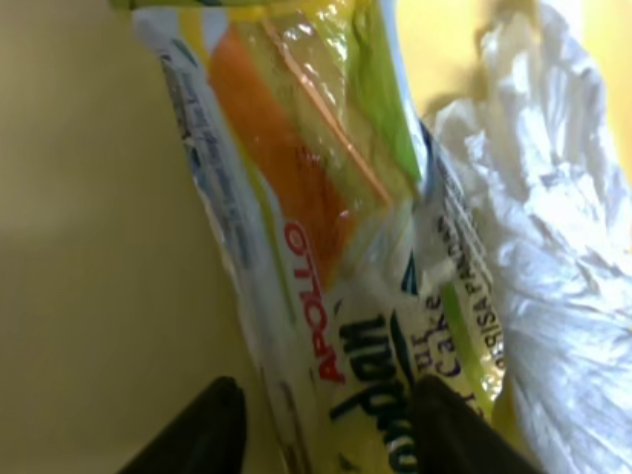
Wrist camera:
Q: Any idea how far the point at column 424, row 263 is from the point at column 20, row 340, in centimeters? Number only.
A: 7.7
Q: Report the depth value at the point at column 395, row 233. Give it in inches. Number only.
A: 3.5
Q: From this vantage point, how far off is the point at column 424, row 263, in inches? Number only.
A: 3.5
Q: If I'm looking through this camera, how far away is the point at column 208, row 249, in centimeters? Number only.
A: 10.4
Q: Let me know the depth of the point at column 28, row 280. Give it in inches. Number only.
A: 3.8
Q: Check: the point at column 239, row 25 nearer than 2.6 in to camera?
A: No
